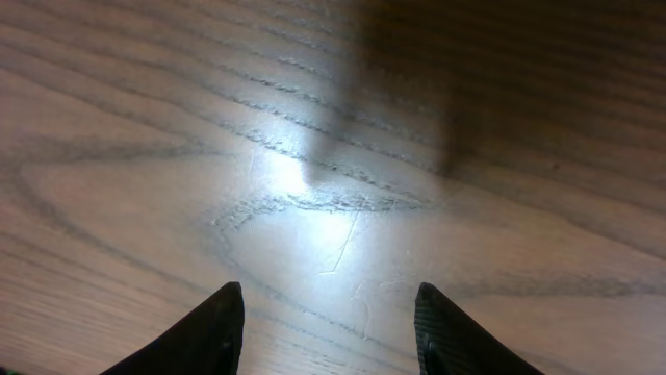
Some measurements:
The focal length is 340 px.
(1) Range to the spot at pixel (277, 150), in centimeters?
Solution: 12.2 cm
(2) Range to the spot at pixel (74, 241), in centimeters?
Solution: 16.0 cm
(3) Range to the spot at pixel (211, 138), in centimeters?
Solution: 12.4 cm
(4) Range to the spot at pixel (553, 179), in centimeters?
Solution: 11.1 cm
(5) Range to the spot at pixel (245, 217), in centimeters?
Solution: 13.8 cm
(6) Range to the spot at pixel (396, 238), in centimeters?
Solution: 13.0 cm
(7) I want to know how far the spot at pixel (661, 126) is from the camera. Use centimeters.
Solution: 9.9 cm
